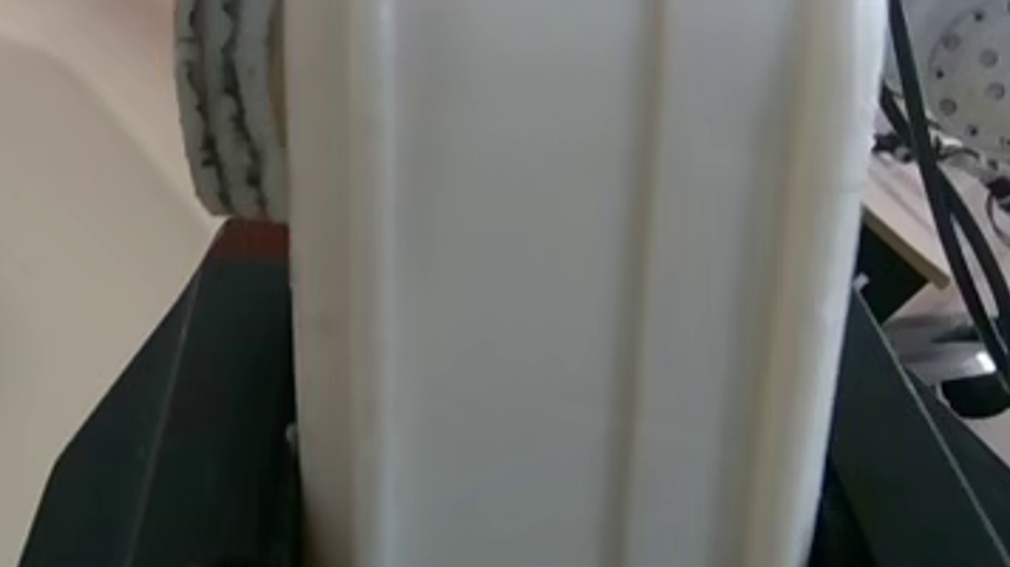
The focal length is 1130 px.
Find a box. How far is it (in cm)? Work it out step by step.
Position in the image: (580, 262)
Edges: (293, 279), (846, 279)
Size in pixels = 846 - 293 = 553 px
Actual size ~ 3.0 cm
Depth = focal length * actual size / size in pixels = 1130 * 3.0 / 553 = 6.1 cm
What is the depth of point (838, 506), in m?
0.061
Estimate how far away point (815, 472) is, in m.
0.060
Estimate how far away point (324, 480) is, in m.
0.061
